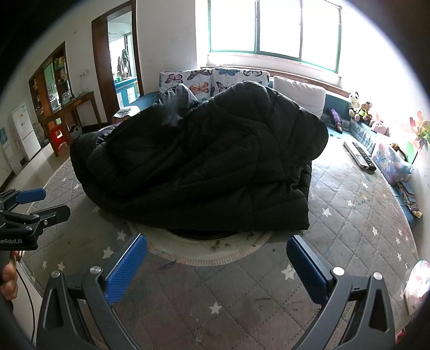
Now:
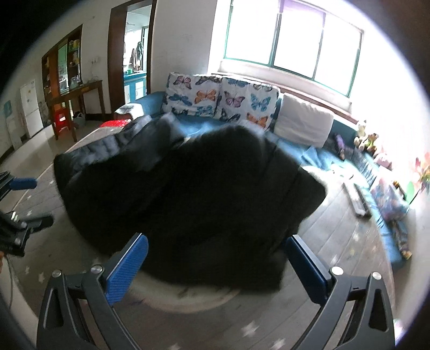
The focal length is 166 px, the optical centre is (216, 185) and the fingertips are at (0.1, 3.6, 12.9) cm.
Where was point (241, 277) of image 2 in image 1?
[269, 220]
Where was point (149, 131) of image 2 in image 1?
[170, 94]
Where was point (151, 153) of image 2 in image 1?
[174, 112]
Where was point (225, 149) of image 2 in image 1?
[235, 102]
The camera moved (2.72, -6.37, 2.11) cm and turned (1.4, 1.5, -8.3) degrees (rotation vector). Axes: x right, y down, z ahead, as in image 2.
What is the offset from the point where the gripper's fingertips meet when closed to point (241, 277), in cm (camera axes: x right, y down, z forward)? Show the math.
Same point in image 1: (269, 220)
Lens distortion: too large to triangulate
Depth by eye ≈ 20.6 cm
Right of the camera ≈ 3.5 cm
Down from the camera ≈ 13.0 cm
From the fingertips = (right, down, depth) - fingertips = (3.5, 13.0, 20.6) - (0.1, 3.6, 12.9) = (3.4, 9.4, 7.7) cm
Between the fingers? no
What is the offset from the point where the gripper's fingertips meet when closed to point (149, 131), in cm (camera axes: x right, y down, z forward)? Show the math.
Same point in image 1: (170, 94)
Lens distortion: too large to triangulate
Depth by eye ≈ 18.0 cm
Right of the camera ≈ -8.1 cm
Down from the camera ≈ -6.5 cm
From the fingertips = (right, down, depth) - fingertips = (-8.1, -6.5, 18.0) - (0.1, 3.6, 12.9) = (-8.2, -10.1, 5.1) cm
Between the fingers? no
